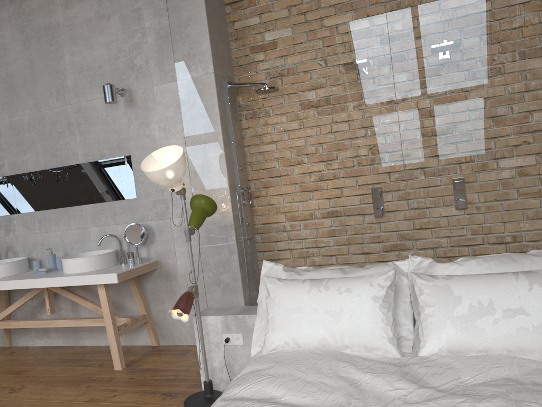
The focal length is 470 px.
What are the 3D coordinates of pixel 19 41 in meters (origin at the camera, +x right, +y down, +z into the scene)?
(-2.35, -1.52, 4.40)

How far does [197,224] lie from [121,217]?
61.1 inches

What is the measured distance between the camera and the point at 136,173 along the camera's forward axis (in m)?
4.09

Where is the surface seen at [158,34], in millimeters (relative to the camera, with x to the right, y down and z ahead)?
(-938, -1407, 3917)

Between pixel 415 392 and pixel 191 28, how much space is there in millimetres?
2543

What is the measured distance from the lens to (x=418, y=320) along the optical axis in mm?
2289

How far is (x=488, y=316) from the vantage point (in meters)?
2.10

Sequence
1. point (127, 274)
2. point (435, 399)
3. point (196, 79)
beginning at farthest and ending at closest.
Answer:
point (127, 274)
point (196, 79)
point (435, 399)

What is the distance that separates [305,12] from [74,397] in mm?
2973

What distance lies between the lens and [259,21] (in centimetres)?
297

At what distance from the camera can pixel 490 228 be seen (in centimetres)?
262

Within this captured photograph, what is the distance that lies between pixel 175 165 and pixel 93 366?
7.07ft

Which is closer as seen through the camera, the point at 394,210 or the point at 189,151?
the point at 394,210

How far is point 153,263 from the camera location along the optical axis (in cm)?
403

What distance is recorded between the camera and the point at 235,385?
2.17 meters

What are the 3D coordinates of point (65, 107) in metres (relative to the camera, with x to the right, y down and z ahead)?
(-1.87, -0.88, 4.28)

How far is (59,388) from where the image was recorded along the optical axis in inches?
135

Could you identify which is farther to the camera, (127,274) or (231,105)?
(127,274)

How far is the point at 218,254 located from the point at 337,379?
1401mm

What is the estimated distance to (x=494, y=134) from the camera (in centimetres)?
258

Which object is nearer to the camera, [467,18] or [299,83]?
[467,18]

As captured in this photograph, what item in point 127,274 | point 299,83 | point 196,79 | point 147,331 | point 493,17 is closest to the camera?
point 493,17

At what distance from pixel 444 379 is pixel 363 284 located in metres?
0.59
